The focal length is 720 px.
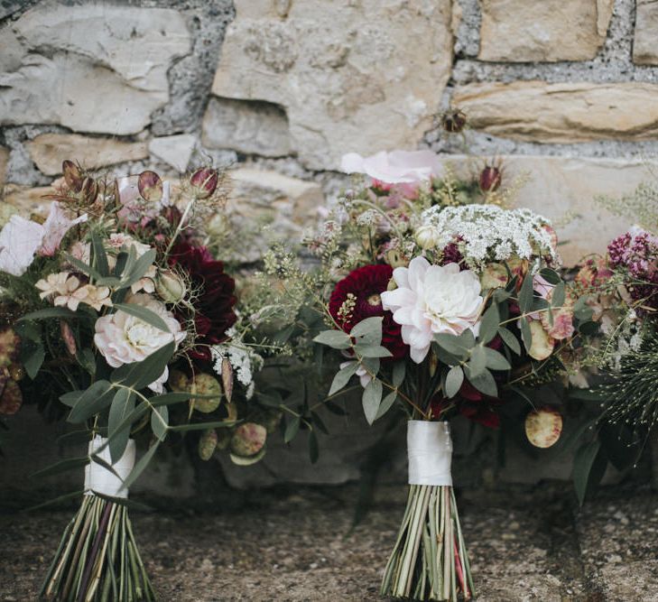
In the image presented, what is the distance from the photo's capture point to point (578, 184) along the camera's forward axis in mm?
1454

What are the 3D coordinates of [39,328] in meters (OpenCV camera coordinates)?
(-0.45, 0.04, 1.12)

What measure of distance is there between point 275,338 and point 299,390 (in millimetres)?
134

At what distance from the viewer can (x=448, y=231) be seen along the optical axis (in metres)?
1.14

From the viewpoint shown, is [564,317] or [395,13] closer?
[564,317]

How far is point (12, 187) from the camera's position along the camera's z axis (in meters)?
1.50

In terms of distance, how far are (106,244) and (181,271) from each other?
0.41 feet

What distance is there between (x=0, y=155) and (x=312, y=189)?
2.15 ft

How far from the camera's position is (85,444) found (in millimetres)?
1425

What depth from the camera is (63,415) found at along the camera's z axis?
1361mm

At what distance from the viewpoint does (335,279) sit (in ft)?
4.44

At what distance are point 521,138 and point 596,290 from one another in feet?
1.41

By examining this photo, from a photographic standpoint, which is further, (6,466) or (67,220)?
(6,466)

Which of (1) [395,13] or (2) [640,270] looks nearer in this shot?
(2) [640,270]

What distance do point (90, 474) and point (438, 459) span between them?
21.8 inches

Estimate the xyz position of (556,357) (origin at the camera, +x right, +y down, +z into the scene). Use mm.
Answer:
(371, 93, 1170)

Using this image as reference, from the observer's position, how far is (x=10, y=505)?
1.44 meters

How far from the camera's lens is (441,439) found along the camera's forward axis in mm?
1165

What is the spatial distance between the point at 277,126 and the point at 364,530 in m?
0.85

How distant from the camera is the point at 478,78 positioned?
1497 mm

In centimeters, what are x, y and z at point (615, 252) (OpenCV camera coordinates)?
(49, -8, 123)
